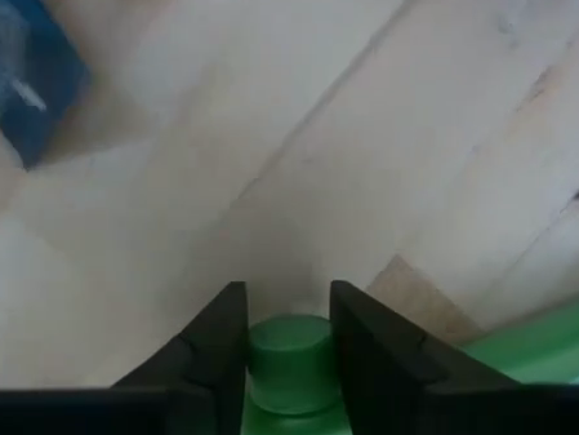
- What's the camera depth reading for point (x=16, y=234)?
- 4.1 inches
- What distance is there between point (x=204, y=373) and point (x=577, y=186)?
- 5.4 inches
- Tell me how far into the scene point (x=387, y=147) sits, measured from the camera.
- 5.0 inches
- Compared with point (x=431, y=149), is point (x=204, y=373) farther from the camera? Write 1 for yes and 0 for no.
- 0
